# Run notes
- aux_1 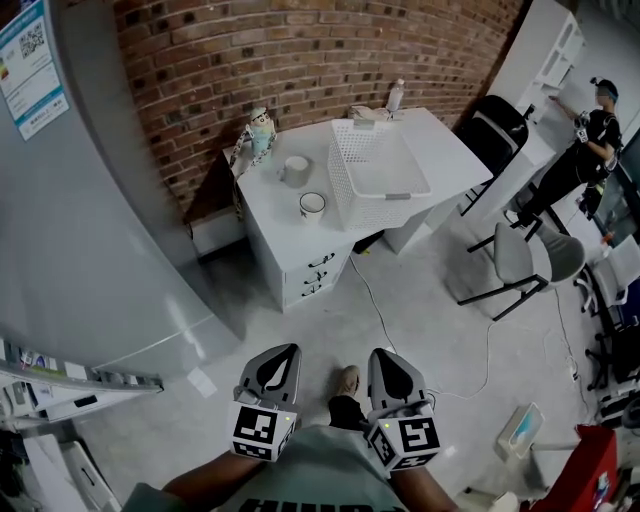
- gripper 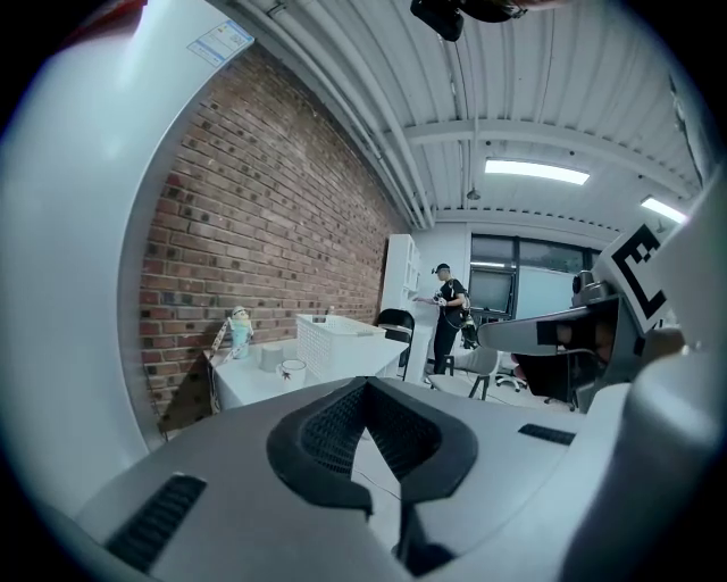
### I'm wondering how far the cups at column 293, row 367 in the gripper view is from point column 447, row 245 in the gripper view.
11ft.

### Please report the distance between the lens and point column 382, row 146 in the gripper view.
4ft.

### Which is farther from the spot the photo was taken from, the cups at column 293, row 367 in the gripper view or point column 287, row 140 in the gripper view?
Point column 287, row 140 in the gripper view.

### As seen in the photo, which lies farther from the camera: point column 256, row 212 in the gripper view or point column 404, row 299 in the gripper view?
Point column 404, row 299 in the gripper view.

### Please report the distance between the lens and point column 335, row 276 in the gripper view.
5ft.

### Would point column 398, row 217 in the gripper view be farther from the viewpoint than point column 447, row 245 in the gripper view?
No.

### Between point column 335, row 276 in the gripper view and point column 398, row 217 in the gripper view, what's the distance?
6ft.

